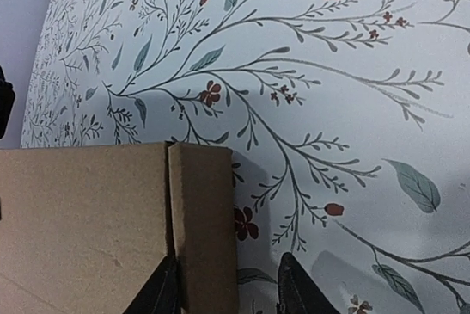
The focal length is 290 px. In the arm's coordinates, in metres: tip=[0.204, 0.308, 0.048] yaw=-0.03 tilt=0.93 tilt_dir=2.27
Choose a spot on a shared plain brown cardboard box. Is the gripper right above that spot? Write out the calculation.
Shared plain brown cardboard box: at (94, 216)
Where the gripper would land: (285, 245)
Gap right in the image ≈ -0.054 m
Gap up in the image ≈ 0.014 m
Image right, in the arm's axes = (cos(yaw), sin(yaw)) = (cos(-0.03), sin(-0.03)) = (1.000, -0.030)
Image up, in the arm's axes = (-sin(yaw), cos(yaw)) = (0.030, 1.000)
Move = gap right × image right + gap up × image up = -0.054 × (1.000, -0.030) + 0.014 × (0.030, 1.000) = (-0.054, 0.016) m
New position = tip + move = (0.204, 0.308) + (-0.054, 0.016) = (0.150, 0.324) m
Length of the move = √((-0.054)² + 0.016²) = 0.056 m
Lined up (within 0.02 m)? 0.056 ≥ 0.02, so no
